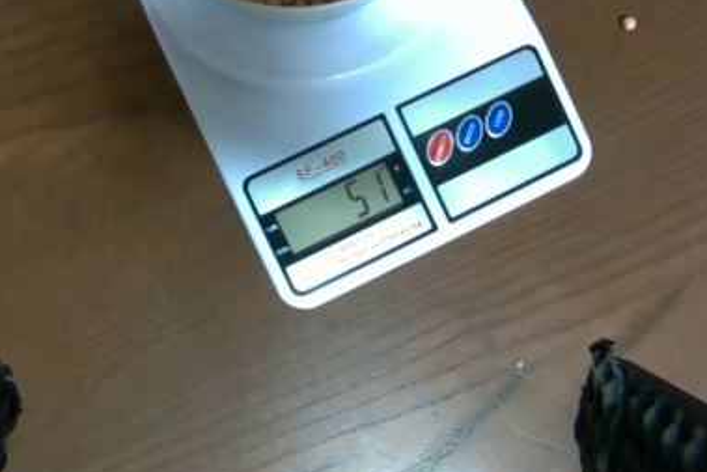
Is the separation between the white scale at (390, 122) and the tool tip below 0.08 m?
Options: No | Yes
No

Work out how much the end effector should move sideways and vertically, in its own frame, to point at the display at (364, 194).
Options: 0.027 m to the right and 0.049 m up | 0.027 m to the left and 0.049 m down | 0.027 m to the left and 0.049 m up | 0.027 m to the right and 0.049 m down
0.027 m to the right and 0.049 m down

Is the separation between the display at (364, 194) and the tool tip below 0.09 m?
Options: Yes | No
No

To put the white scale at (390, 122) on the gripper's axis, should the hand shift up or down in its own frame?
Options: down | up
down

